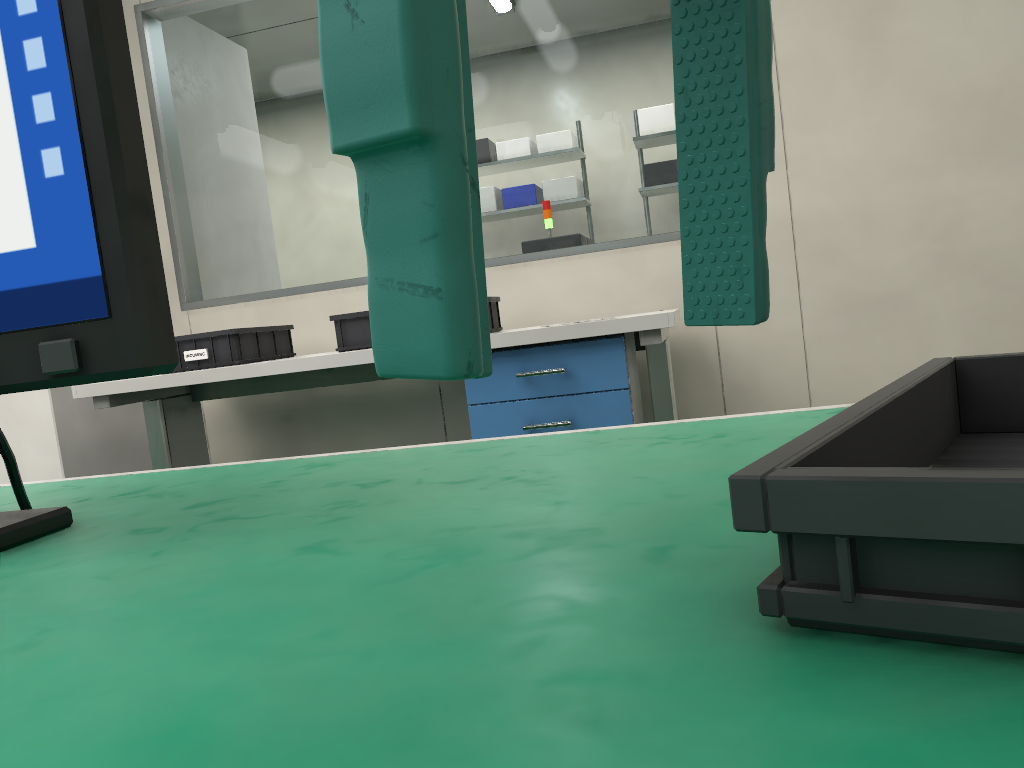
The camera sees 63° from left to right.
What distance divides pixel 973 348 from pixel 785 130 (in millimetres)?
828

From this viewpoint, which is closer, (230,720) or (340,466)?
(230,720)

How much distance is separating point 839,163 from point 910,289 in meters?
0.419

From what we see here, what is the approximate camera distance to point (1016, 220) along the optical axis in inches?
91.95

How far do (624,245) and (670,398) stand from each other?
645 mm

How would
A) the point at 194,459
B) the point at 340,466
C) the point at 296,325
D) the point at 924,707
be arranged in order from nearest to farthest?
the point at 924,707
the point at 340,466
the point at 194,459
the point at 296,325

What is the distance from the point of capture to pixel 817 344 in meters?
2.483

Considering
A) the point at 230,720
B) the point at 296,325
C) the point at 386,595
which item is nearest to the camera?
the point at 230,720

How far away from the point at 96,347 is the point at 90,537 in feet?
0.432

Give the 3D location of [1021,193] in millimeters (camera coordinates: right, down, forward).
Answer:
(1420, -531, 2326)

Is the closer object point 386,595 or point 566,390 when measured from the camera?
point 386,595

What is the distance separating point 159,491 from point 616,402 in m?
1.479

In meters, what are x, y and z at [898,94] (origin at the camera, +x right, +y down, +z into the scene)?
(1.097, -0.822, 2.368)

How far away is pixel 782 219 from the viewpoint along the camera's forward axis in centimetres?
246.9

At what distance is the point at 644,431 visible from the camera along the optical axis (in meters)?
0.556

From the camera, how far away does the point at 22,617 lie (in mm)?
302

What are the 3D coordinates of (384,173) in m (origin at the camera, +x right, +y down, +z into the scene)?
(-0.024, -0.040, 0.157)

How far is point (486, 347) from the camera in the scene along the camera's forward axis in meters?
0.159

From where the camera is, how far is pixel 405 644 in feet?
0.747

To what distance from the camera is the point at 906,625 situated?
0.185 meters

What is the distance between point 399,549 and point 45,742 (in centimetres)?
15.1

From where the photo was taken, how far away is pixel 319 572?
31.1 centimetres

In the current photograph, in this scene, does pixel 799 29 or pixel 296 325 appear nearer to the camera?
pixel 799 29
